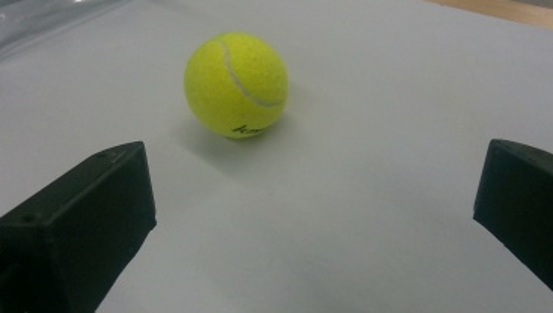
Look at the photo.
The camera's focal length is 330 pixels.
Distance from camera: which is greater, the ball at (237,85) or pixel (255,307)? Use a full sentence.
Of the ball at (237,85) and pixel (255,307), the more distant from the viewpoint is the ball at (237,85).

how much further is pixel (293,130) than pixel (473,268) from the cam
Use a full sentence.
The camera's distance to pixel (293,130) is greater than its distance to pixel (473,268) by 0.074 m.

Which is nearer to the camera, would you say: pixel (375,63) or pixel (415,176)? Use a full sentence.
Of pixel (375,63) and pixel (415,176), nearest the camera position is pixel (415,176).

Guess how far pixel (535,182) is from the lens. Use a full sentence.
The picture puts pixel (535,182) at a depth of 0.069 m.

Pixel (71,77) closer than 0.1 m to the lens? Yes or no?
no

